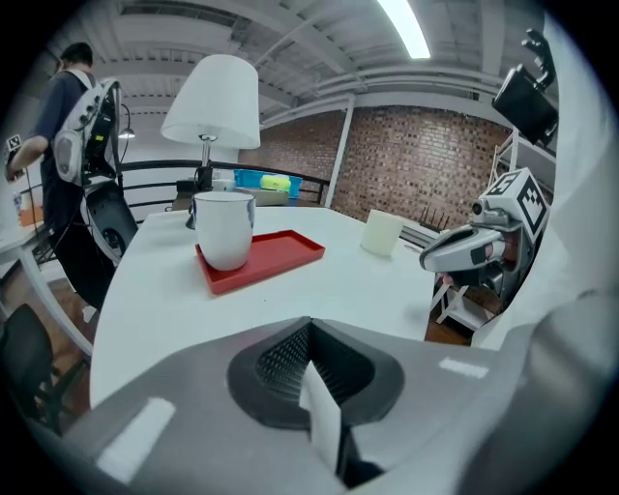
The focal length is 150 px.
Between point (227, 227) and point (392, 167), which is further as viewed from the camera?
point (392, 167)

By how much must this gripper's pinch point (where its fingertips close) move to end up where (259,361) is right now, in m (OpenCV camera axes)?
(-0.029, -0.005, -0.060)

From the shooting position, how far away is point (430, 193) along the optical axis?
1.496m

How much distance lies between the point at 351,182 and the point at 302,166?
1.362 metres

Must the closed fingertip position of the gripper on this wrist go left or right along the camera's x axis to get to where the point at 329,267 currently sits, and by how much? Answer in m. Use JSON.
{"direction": "right", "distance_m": 0.026}

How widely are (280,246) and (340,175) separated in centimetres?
252.5

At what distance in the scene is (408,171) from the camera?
163.5 centimetres

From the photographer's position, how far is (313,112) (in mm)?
2521

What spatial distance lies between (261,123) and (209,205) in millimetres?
5614

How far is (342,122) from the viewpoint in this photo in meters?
2.165

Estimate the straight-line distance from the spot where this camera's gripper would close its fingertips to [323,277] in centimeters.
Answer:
10.7

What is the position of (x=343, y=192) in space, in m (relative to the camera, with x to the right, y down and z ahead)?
(0.598, -0.918, 2.415)

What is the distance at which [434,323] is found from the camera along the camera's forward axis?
3.555ft

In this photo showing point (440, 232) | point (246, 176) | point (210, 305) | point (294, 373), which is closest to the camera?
point (294, 373)

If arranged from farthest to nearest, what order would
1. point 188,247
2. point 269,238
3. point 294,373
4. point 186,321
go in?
point 269,238 → point 188,247 → point 186,321 → point 294,373

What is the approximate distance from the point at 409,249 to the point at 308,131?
3.463 m

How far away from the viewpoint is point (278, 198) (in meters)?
0.654

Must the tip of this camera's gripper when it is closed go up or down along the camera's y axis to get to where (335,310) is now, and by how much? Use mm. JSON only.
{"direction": "down", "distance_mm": 23}

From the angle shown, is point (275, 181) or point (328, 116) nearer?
point (275, 181)

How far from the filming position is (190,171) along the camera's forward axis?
2799 millimetres

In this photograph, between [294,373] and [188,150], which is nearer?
[294,373]

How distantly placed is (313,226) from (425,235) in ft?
3.805

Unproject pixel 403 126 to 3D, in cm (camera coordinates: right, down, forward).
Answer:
(133.6, -169.5, 149.9)

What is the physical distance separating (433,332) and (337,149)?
2.996 m

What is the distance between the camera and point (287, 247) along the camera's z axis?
0.914 feet

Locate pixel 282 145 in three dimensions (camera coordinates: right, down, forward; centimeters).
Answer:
(-70.2, -267.0, 340.7)

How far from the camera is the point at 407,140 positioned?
60.18 inches
